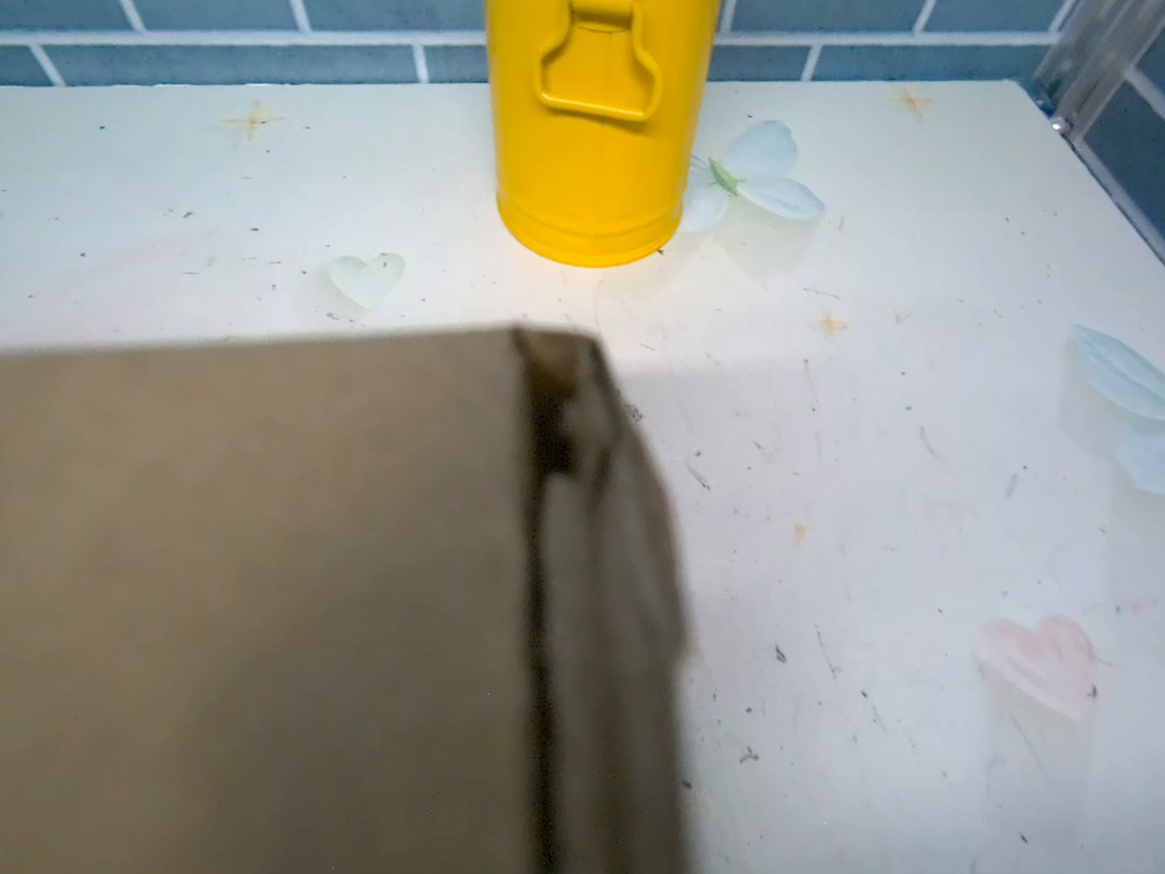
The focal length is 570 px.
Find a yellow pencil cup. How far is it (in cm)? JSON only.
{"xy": [596, 65], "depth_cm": 19.4}
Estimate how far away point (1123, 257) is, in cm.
28.7
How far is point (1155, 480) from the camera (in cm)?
22.4
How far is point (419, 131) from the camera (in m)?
0.31
